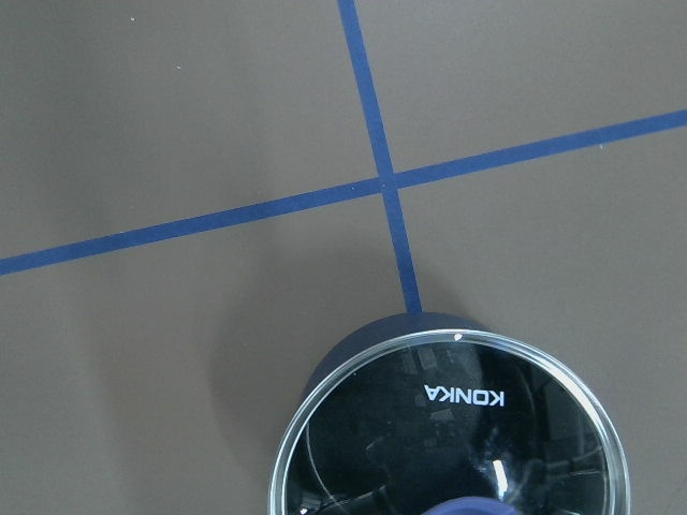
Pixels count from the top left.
Looking through the camera, point (x=104, y=175) is about thirty-two centimetres away.
The z-distance from the camera to point (x=599, y=353) is thirty-three centimetres.
Looking through the camera, point (x=534, y=200) is about thirty-two centimetres away.
Judging by eye, point (x=611, y=306) is thirty-three centimetres from the camera.
Point (x=496, y=217) sits thirty-two centimetres from the camera.
The z-distance from the camera to point (x=517, y=92) is thirty-two centimetres.
The distance from the camera to point (x=243, y=38) is thirty-one centimetres.
